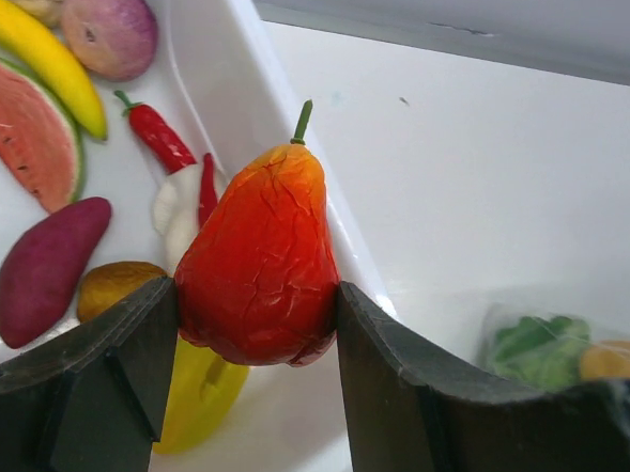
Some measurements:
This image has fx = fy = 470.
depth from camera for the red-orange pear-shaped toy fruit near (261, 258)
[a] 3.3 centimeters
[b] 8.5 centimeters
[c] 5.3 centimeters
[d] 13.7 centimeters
[d]
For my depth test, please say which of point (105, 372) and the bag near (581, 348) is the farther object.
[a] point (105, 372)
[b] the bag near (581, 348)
[b]
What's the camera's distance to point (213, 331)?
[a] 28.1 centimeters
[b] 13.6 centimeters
[b]
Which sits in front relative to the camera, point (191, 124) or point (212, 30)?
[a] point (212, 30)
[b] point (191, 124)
[a]
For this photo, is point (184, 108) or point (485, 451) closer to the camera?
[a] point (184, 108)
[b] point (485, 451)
[b]
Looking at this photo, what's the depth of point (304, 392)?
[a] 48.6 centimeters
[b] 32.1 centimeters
[b]
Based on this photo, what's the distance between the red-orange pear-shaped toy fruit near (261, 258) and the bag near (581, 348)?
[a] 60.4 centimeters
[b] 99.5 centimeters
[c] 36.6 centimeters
[c]
